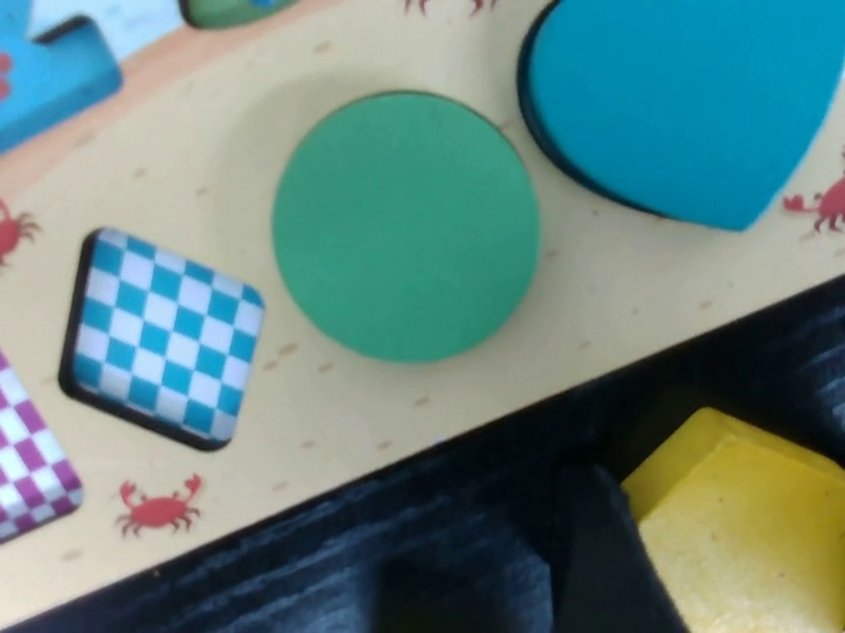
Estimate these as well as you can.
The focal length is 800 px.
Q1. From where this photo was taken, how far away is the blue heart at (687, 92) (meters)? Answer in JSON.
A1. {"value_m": 0.095}

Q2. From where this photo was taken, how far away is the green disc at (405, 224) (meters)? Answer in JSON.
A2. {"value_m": 0.098}

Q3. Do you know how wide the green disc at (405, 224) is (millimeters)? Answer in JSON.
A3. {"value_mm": 33}

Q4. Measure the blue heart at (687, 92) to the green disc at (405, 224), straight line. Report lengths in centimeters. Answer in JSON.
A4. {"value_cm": 3.7}

